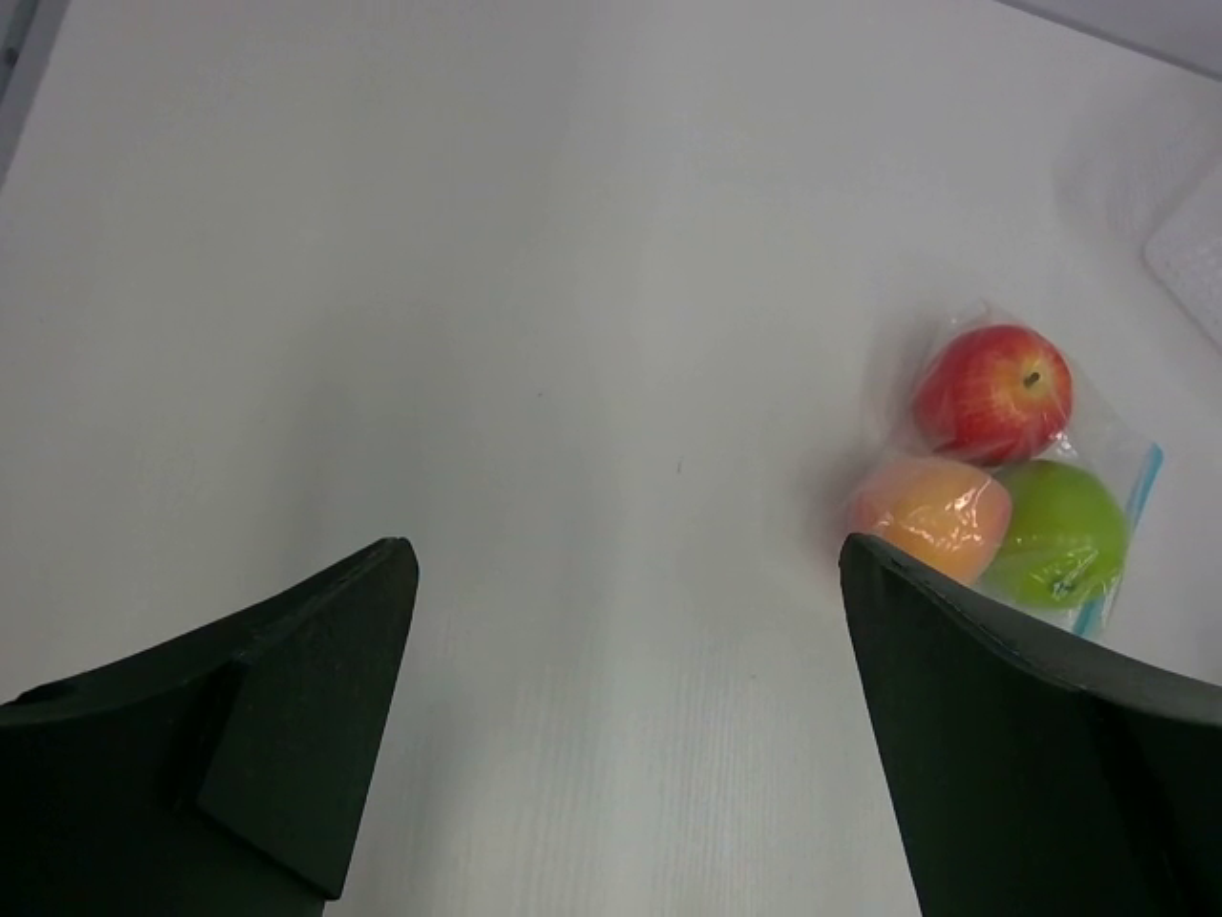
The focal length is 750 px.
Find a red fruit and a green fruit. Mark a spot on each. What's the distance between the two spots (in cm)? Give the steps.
Red fruit: pixel (995, 396), depth ≈ 40.3 cm
Green fruit: pixel (1066, 535), depth ≈ 38.3 cm
Offset in the image plane ≈ 7.9 cm
Depth offset = 40.3 − 38.3 = 2.0 cm
Straight-line distance = √(offset in the image plane² + depth offset²) = √(7.9² + 2.0²) = 8.1 cm
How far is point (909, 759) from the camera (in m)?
0.114
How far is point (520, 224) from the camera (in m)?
0.420
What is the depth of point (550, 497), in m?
0.385
